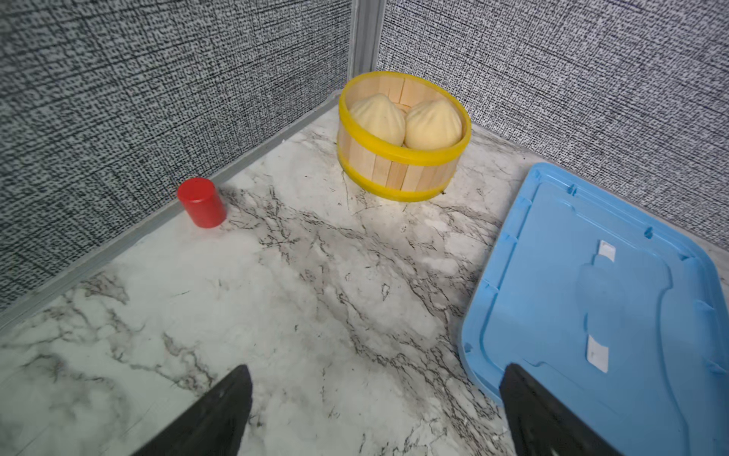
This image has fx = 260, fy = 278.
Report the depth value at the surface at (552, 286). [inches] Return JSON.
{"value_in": 10.7}
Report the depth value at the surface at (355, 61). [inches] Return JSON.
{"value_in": 19.7}
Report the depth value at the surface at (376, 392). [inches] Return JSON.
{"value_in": 7.7}
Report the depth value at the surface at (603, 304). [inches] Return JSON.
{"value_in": 10.7}
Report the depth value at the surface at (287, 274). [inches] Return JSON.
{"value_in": 9.3}
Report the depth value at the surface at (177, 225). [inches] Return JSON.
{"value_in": 9.6}
